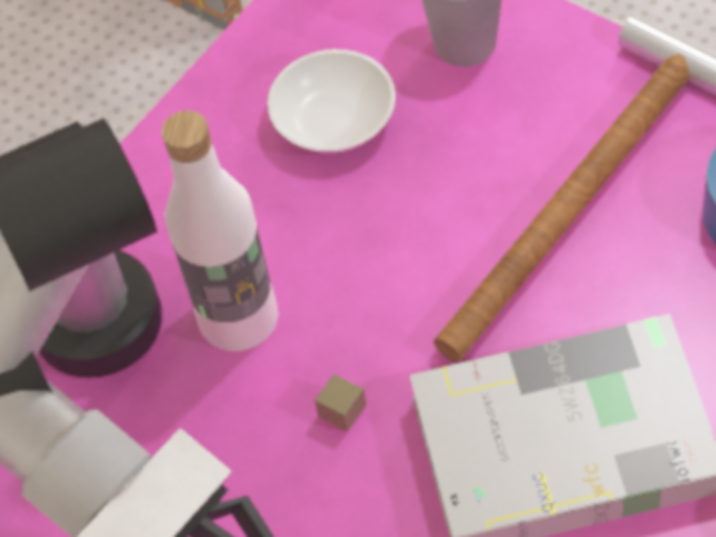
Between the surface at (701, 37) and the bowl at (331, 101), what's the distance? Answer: Just about 4 feet.
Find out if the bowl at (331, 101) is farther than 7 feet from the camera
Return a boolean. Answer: False
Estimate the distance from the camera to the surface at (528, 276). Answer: The depth is 4 feet.
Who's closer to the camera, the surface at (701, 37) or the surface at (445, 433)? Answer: The surface at (445, 433) is the nearer one.
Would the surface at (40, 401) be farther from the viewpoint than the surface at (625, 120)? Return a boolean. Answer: False
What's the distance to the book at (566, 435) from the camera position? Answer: I'd estimate 4 feet.
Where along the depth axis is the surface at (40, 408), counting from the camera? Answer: It's 4 feet away.
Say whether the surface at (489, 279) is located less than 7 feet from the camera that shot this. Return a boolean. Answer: True
